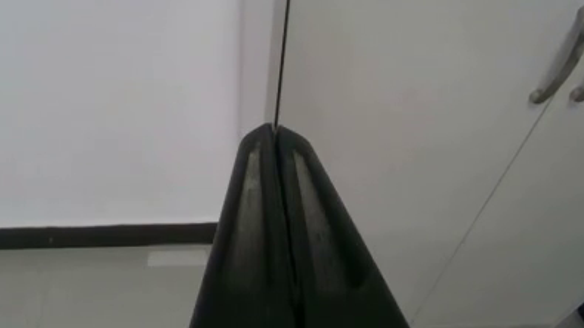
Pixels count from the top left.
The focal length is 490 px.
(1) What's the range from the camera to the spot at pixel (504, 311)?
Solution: 700 mm
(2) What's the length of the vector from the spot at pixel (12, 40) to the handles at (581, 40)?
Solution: 582 mm
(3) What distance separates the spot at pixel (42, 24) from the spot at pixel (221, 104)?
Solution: 249 mm
